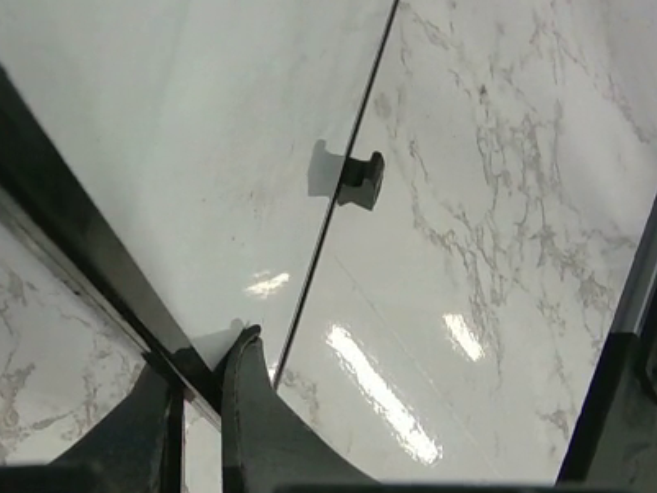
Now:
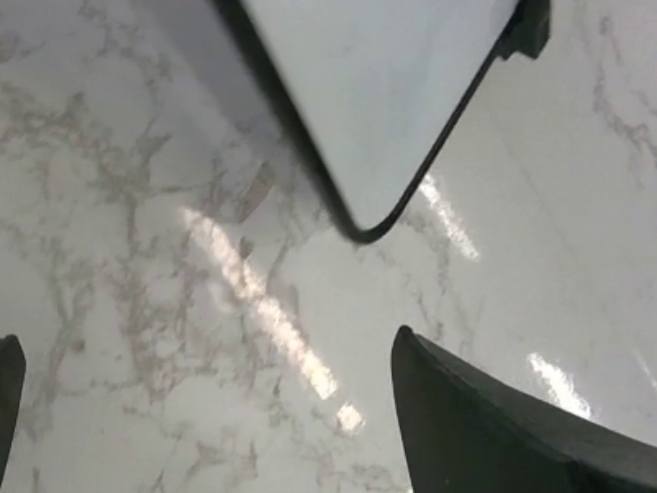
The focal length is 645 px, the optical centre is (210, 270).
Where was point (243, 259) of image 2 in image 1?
hidden
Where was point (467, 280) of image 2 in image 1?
[336, 418]
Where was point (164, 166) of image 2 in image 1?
[32, 400]
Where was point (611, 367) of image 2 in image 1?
[454, 452]
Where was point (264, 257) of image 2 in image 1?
hidden
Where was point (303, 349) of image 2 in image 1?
out of view
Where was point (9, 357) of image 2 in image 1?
on the gripper
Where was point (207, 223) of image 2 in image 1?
hidden
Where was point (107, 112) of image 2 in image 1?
out of view
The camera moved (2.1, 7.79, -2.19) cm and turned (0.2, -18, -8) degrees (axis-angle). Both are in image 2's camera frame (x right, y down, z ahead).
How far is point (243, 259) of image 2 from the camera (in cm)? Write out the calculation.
Same point in image 1: hidden, so can't triangulate
Estimated depth ≈ 25.1 cm
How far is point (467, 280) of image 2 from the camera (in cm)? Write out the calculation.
Same point in image 1: (336, 418)
Lens distortion: small
Corrected for the turn = (336, 418) rotated by (-0.2, 18, 8) degrees = (542, 471)
Disparity in y = 471 − 280 = 191 px
Pixels from centre = 471 − 270 = 201 px
Depth = (focal length × move down − pixels from centre × move ahead) ÷ disparity = (645 × 7.79 − 201 × (-2.19)) ÷ 191 = (5024.55 − (-440.19)) ÷ 191 = 5464.74 ÷ 191 = 28.6 cm
